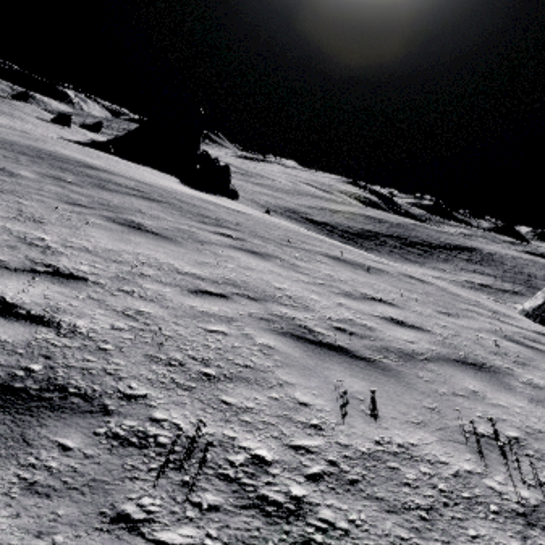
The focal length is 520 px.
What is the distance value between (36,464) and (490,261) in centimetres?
7105

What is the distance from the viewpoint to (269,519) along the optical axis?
2102 millimetres

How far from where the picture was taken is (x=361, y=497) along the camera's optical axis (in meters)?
2.39

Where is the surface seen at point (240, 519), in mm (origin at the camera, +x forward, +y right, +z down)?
(2066, -117, 987)

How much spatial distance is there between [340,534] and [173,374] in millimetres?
1461

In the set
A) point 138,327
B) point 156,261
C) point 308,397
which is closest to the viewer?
point 308,397

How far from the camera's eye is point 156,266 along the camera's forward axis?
5.77 m

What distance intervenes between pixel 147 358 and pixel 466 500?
2.03 metres

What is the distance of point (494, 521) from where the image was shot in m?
2.44

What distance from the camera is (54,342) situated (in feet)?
10.6

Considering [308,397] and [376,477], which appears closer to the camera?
[376,477]

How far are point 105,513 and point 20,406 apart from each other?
2.65ft

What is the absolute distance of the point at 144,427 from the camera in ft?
8.39

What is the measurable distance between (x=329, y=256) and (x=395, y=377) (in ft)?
20.5

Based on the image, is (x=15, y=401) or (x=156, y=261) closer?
(x=15, y=401)

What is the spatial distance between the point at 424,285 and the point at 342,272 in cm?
231

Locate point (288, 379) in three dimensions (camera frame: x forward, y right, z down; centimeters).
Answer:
(354, 13, 74)

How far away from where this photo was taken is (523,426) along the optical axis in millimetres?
3771

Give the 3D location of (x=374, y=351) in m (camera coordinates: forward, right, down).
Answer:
(4.63, 0.95, 0.73)

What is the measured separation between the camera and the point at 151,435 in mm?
2501

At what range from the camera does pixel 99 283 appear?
15.2ft

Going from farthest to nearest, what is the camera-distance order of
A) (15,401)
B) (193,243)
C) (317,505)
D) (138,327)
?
(193,243)
(138,327)
(15,401)
(317,505)

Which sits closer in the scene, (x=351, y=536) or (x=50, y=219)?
(x=351, y=536)
